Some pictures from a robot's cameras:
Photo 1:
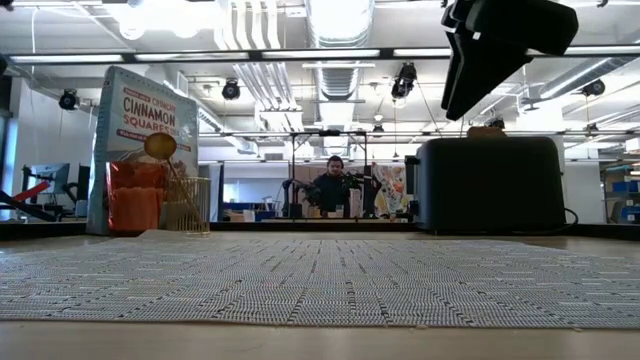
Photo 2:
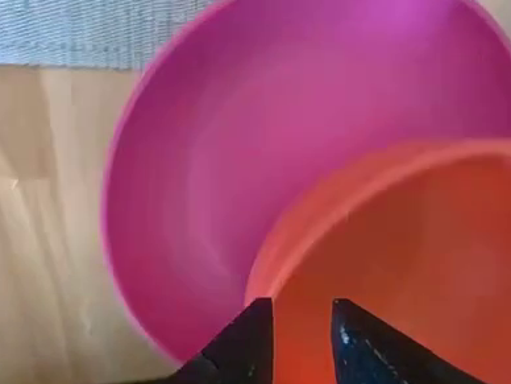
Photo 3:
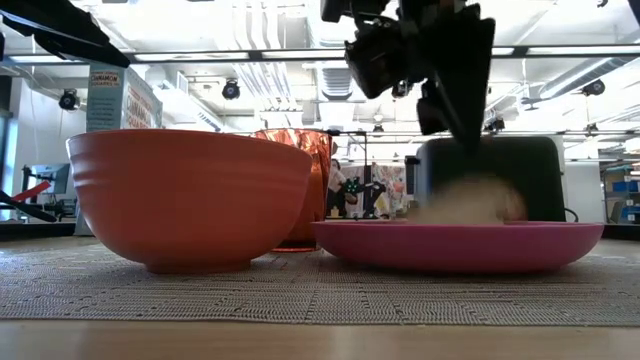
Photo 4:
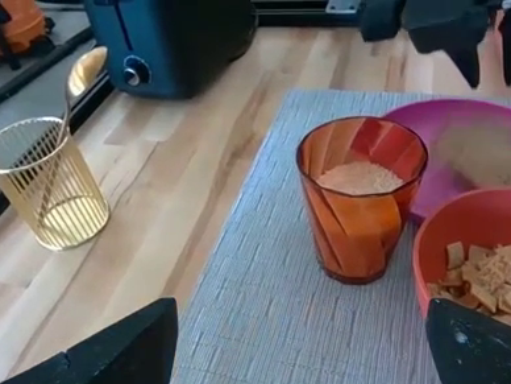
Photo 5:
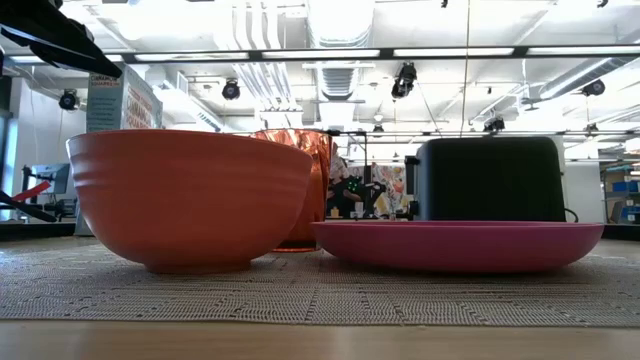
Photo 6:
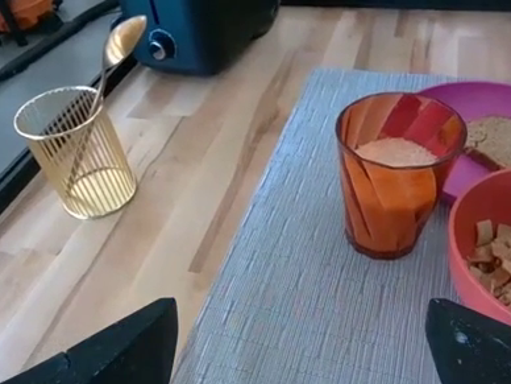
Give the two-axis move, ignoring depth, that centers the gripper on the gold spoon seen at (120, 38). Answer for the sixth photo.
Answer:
12.8 cm left, 9.2 cm up.
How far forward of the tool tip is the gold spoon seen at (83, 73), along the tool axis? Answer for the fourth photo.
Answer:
27.1 cm.
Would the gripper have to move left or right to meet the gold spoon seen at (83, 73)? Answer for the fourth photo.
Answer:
Left.
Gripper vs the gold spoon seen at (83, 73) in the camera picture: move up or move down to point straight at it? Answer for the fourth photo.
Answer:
Up.
